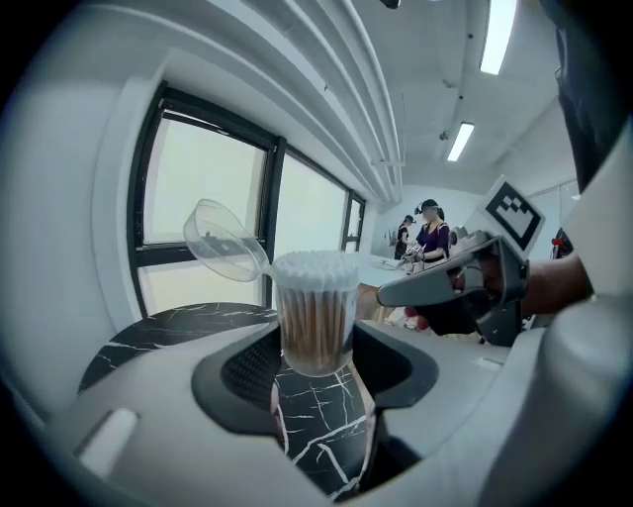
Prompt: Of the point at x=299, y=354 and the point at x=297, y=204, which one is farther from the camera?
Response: Looks like the point at x=297, y=204.

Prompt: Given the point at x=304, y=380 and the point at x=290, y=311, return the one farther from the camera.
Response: The point at x=304, y=380 is the farther one.

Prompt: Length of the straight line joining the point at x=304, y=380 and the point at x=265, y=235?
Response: My estimate is 101.2 centimeters.

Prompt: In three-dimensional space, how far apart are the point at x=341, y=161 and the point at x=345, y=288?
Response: Approximately 165.5 centimeters.

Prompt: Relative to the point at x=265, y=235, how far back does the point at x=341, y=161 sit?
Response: My estimate is 27.7 centimeters.

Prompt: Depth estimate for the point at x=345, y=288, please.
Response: About 8.0 centimeters from the camera.

